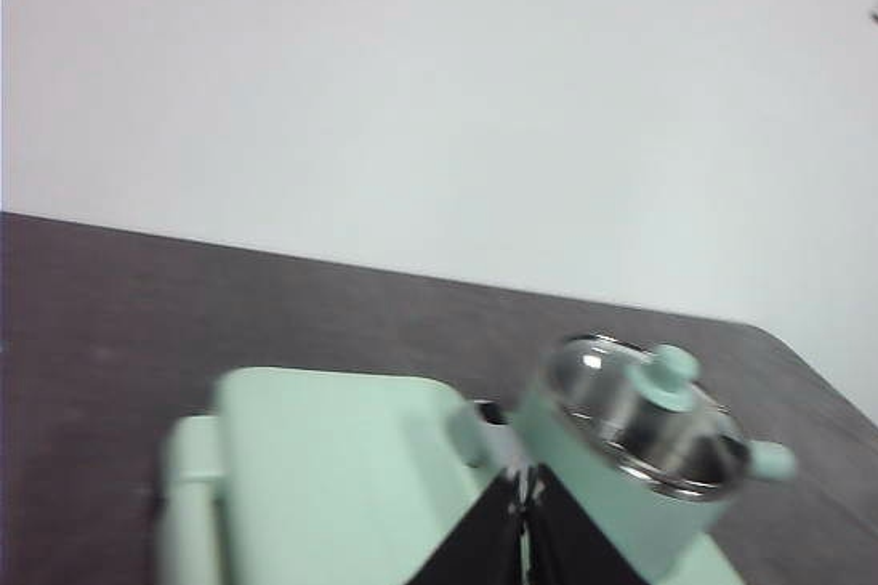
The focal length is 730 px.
How distant is the lid at <632, 401> from the gripper fingertips in cm? Answer: 36.1
